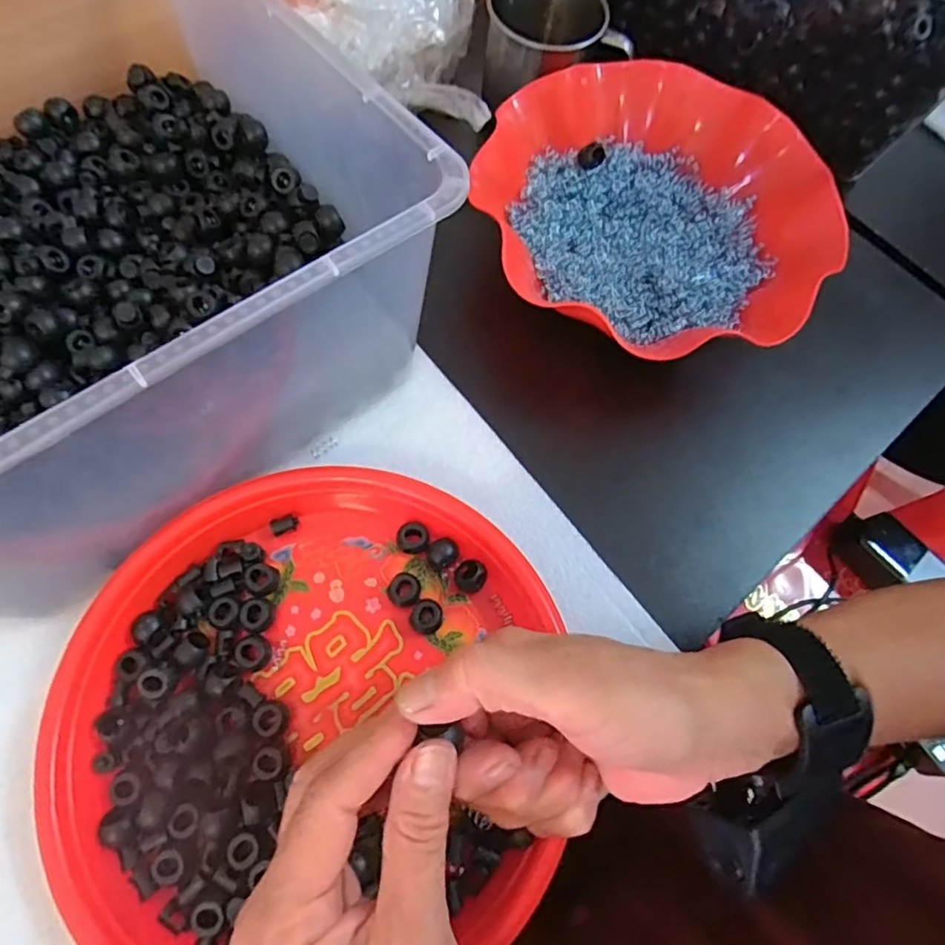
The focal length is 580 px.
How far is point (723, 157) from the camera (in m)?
0.36
